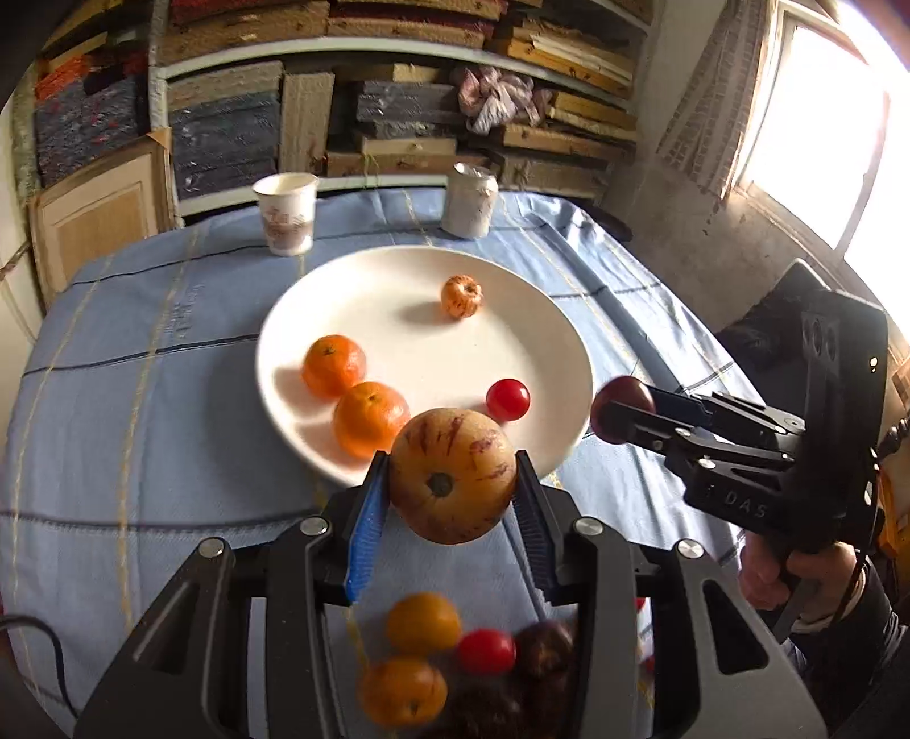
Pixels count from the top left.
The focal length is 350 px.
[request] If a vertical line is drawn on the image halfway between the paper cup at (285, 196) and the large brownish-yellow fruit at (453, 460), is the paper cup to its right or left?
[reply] left
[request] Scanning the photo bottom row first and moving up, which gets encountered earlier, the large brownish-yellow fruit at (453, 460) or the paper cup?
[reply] the large brownish-yellow fruit
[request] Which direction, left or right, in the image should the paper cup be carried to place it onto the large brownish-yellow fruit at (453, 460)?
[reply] right
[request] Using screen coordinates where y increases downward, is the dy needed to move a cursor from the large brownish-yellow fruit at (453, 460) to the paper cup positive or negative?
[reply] negative
